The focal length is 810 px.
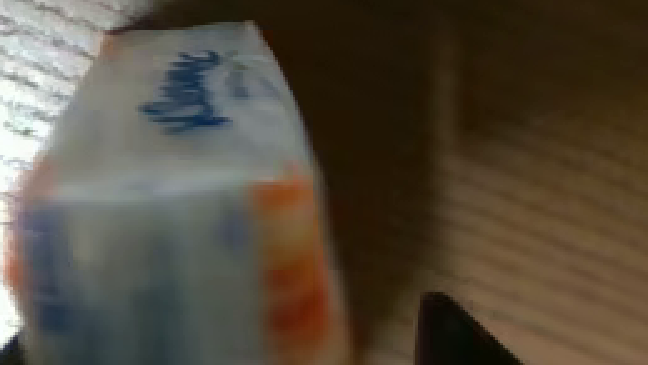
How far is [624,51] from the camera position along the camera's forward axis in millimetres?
117

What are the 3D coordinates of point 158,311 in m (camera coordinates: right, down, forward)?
(-0.014, 0.010, 0.067)

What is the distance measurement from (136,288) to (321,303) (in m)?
0.016

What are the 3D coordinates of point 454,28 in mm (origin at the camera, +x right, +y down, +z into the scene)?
(18, -22, 114)

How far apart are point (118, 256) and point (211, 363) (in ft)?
0.039

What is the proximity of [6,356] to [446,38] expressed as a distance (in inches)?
2.78

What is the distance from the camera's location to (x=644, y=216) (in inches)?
5.04

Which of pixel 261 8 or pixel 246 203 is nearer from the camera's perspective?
pixel 246 203

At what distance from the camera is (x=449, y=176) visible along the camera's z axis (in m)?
0.123

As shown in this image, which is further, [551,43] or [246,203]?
[551,43]

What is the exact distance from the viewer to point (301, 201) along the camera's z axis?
69mm

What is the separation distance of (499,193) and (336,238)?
0.082 feet

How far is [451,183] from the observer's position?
12.4cm

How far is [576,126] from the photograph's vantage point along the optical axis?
0.398 feet

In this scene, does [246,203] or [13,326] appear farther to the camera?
[13,326]

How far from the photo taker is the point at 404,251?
12.8 centimetres

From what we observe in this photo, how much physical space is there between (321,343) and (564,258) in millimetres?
68

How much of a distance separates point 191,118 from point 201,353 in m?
0.022

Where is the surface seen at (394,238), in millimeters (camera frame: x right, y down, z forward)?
(10, 8, 127)

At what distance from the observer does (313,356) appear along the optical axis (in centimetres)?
7.2

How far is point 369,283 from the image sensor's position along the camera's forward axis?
13.0 cm
